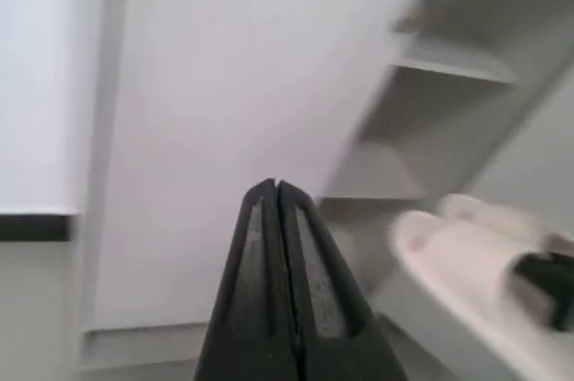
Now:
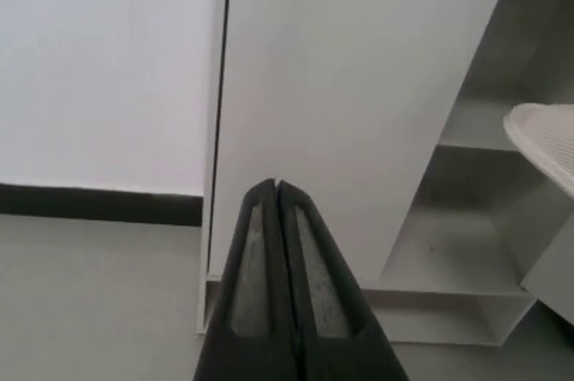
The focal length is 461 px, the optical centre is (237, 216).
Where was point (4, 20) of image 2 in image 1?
out of view
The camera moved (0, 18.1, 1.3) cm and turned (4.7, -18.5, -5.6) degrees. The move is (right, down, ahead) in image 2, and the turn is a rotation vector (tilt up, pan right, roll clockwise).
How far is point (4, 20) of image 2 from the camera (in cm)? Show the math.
Match in image 1: out of view, so can't triangulate
Depth by eye: about 65.9 cm
